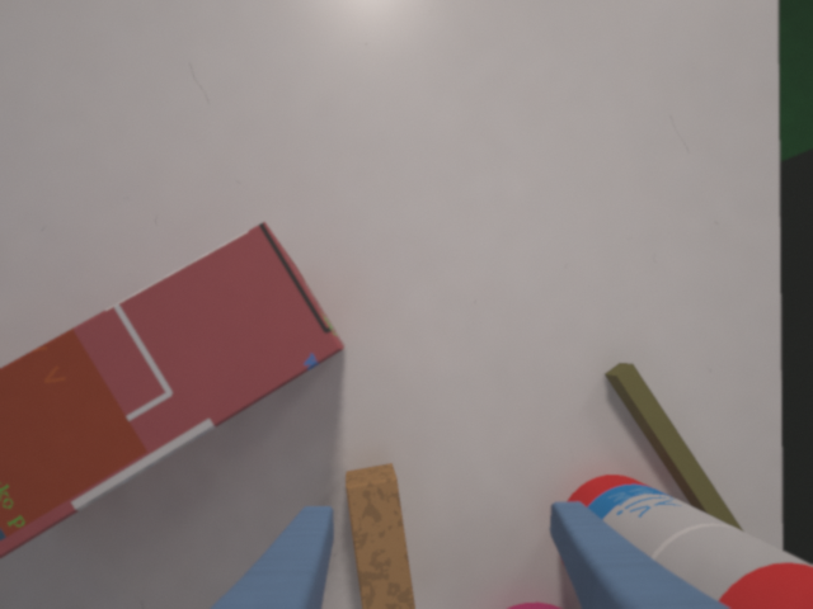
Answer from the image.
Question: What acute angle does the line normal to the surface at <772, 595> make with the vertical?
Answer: 90 degrees

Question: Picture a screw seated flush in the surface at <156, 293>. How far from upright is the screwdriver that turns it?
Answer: 1 degree

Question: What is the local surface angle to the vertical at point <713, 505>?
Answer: 89 degrees

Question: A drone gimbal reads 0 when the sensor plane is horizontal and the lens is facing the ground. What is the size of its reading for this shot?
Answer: 8 degrees

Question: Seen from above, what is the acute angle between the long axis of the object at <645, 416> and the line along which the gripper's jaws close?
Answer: 57 degrees

